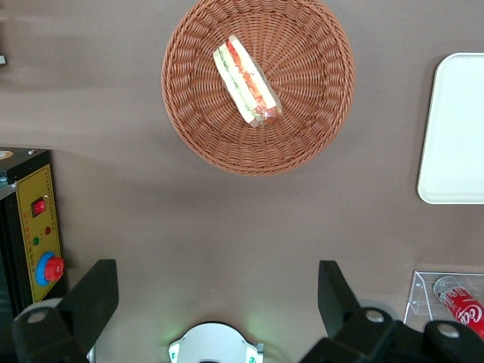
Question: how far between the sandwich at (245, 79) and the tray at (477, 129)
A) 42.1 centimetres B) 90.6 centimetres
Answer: A) 42.1 centimetres

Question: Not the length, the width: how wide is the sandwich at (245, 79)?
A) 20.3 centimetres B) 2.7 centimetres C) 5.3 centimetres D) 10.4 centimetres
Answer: C) 5.3 centimetres

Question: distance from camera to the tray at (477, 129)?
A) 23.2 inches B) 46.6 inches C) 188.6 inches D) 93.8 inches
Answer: A) 23.2 inches

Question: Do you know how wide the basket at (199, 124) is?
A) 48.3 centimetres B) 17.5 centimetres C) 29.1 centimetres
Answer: C) 29.1 centimetres

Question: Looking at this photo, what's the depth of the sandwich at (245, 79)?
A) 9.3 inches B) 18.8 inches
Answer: B) 18.8 inches

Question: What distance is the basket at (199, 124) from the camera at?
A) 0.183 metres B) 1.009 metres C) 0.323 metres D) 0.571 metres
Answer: D) 0.571 metres

